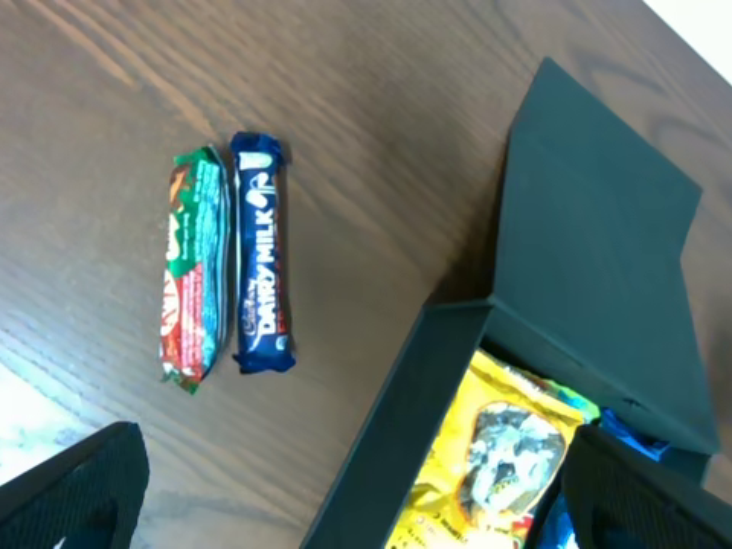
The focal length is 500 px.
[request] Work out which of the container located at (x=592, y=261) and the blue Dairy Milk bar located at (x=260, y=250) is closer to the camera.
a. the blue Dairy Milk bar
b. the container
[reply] a
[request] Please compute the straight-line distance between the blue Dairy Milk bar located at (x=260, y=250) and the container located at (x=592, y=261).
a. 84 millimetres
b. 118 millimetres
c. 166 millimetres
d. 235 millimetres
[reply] d
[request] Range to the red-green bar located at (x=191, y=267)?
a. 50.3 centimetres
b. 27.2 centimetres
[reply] b
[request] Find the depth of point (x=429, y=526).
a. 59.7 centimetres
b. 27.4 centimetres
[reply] b
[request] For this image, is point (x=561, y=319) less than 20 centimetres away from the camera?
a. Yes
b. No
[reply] b
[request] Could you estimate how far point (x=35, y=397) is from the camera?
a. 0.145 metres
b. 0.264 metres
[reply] b
